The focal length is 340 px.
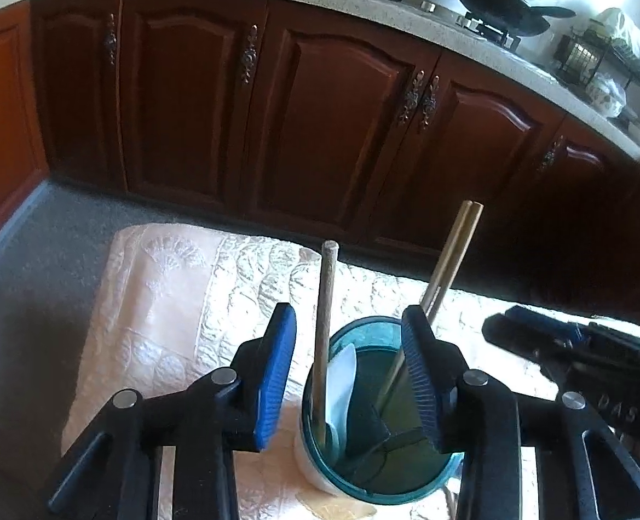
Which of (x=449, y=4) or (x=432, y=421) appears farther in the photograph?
(x=449, y=4)

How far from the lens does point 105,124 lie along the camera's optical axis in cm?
80.3

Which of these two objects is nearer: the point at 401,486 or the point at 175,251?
the point at 401,486

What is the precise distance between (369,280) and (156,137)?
2.624 ft

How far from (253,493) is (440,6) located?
1.389 m

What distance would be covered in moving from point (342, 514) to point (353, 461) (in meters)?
0.087

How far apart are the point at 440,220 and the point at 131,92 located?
0.978 metres

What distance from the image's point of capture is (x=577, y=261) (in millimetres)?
971

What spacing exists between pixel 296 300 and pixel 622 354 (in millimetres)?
279

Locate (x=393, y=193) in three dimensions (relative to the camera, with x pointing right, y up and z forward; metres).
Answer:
(0.206, 0.186, 0.925)

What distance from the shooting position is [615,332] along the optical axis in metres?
0.160

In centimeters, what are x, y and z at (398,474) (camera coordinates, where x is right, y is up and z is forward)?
(4.9, -14.7, 19.1)

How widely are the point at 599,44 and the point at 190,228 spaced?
1.458 m

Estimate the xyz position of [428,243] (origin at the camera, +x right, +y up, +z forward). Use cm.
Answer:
(35.1, 5.3, 105.2)

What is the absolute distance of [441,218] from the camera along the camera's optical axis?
0.973m

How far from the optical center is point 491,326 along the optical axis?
6.69 inches

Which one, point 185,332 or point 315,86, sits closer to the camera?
point 185,332

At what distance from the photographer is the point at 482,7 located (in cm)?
66.0

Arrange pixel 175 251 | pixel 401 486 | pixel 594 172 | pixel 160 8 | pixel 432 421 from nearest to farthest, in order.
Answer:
pixel 432 421 → pixel 401 486 → pixel 175 251 → pixel 160 8 → pixel 594 172

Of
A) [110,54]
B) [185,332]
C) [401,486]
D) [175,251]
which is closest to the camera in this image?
[401,486]

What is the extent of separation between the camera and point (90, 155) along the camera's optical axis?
0.886 m

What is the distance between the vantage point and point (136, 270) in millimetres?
312

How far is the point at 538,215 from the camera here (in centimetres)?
91.3
